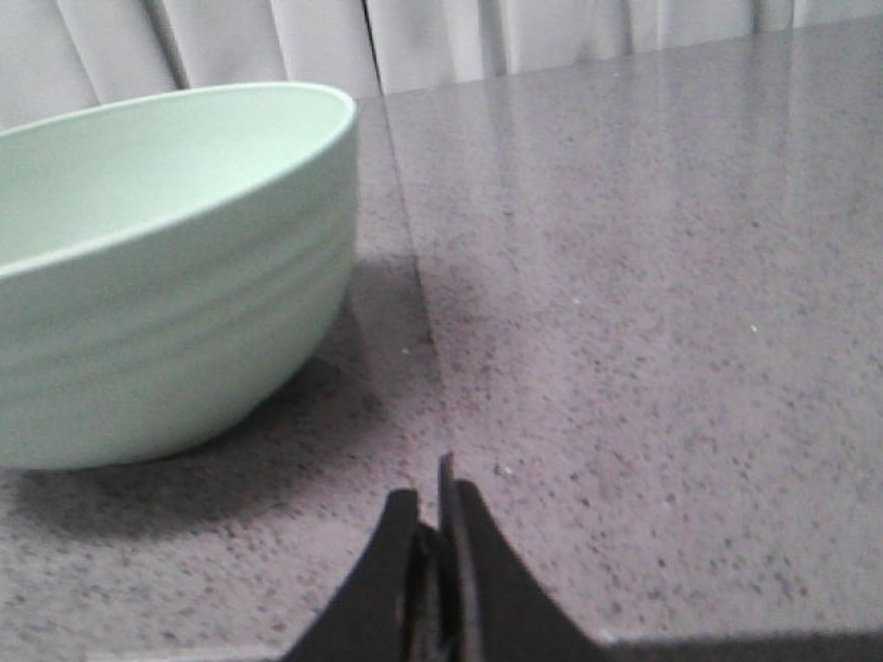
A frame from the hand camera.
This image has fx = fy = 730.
sideways offset the bowl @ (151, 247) vs gripper
(Unit: inches) 2.7 inches left
How much farther forward along the gripper's pointing direction is the bowl than the fingertips in inches? 3.1 inches
